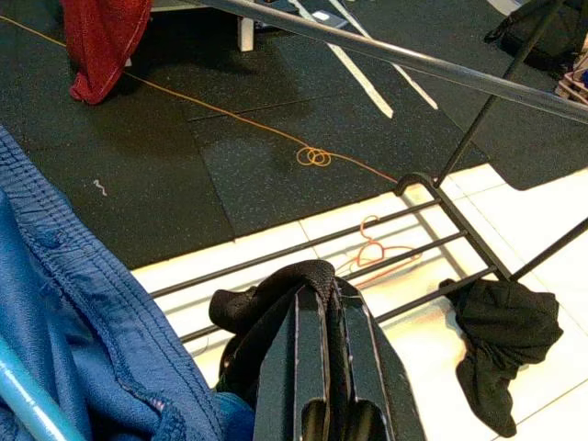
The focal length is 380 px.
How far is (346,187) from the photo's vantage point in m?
1.07

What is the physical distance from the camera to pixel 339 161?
1.12m

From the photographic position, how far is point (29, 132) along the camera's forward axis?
39.96 inches

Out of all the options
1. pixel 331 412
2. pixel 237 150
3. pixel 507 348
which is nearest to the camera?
pixel 331 412

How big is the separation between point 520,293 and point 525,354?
5.03 inches

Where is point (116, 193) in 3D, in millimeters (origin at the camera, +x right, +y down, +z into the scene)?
(-462, -68, 950)

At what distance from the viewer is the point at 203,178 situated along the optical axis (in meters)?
1.02

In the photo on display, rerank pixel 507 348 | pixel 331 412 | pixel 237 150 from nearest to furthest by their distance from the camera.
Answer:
pixel 331 412
pixel 507 348
pixel 237 150

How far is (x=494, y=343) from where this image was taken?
0.80 metres

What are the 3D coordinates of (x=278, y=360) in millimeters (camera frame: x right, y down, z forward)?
(-4, 29, 77)

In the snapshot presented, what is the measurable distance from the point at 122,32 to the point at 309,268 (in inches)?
43.73

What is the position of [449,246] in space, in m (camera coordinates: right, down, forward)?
(0.411, 0.072, 1.006)

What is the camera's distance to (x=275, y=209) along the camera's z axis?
993 millimetres

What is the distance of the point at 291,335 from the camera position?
8.2 cm

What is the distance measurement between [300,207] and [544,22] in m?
0.63

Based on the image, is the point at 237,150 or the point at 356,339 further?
the point at 237,150

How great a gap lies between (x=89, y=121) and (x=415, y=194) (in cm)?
96.8

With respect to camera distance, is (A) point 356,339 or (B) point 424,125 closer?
(A) point 356,339

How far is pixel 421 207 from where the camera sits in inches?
36.71

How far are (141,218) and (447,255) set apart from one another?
0.80 meters

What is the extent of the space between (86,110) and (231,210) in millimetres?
554

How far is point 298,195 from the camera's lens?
1029 millimetres

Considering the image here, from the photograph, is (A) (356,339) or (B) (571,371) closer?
(A) (356,339)
